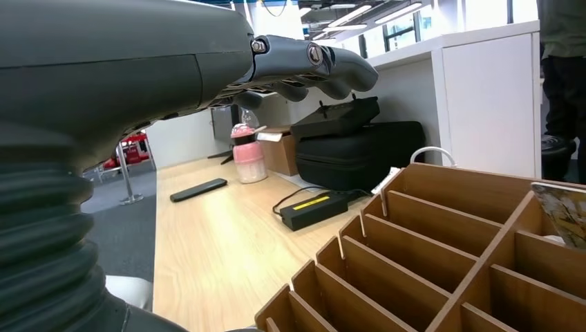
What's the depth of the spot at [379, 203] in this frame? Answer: Approximately 228 mm.
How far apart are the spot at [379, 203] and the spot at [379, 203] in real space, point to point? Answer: Approximately 1 mm.
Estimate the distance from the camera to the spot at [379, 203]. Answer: Approximately 229 mm.
